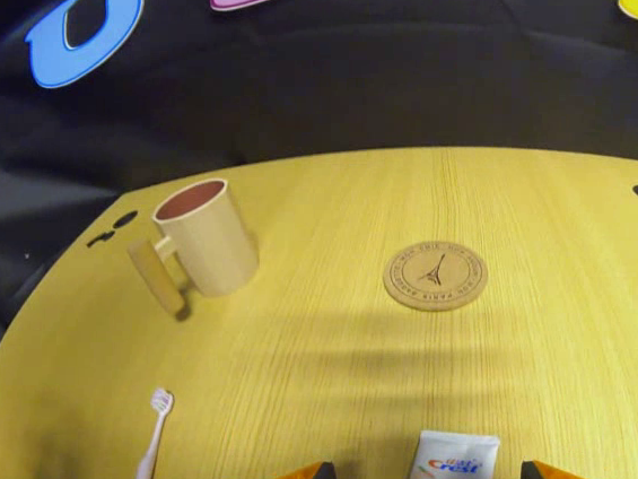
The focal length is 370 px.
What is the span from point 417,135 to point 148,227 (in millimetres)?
446

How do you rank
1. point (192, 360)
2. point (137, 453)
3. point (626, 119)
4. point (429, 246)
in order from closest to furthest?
point (137, 453)
point (192, 360)
point (429, 246)
point (626, 119)

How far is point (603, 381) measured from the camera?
17.2 centimetres

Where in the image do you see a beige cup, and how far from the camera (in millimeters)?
(206, 236), 317 millimeters

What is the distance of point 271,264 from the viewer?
0.379 metres

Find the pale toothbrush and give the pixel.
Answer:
(148, 458)

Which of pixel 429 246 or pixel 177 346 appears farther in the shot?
pixel 429 246

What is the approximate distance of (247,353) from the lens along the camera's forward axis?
0.279 meters

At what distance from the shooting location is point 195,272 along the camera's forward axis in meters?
0.335

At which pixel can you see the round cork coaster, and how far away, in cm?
(435,275), 31.1 cm

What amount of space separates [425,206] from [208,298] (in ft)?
0.882

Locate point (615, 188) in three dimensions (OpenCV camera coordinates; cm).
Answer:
(39.3, -10.8, 37.8)

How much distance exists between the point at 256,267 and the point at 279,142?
0.998 feet

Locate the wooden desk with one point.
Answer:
(623, 373)

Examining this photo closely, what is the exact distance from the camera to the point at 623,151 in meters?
0.428

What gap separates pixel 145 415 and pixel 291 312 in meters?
0.166

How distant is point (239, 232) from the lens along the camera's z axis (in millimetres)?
345

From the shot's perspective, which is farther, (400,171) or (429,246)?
(400,171)

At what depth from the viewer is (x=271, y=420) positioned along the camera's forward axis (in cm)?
22.0

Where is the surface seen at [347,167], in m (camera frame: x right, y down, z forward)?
(0.038, -0.126, 0.552)

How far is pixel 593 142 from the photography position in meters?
0.442
